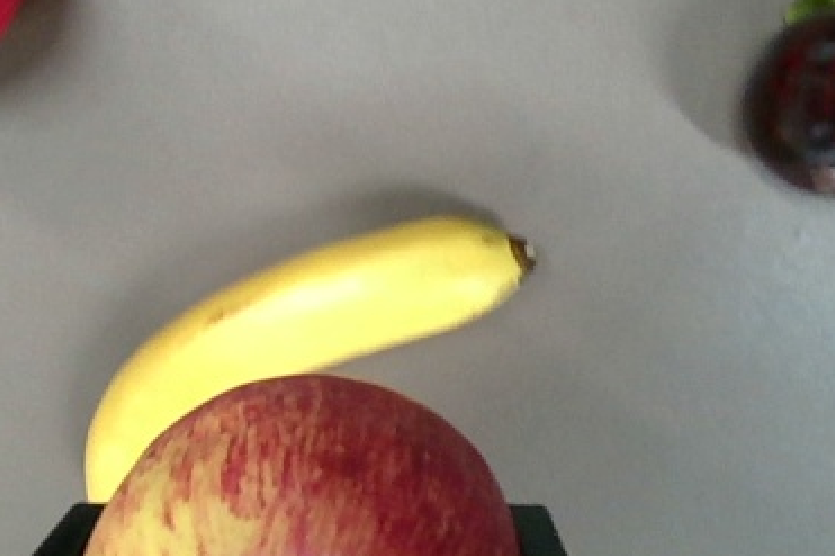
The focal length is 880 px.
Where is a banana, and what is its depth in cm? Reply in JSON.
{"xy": [347, 298], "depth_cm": 27.9}
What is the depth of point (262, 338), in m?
0.283
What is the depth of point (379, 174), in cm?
30.8
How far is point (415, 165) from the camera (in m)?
0.306
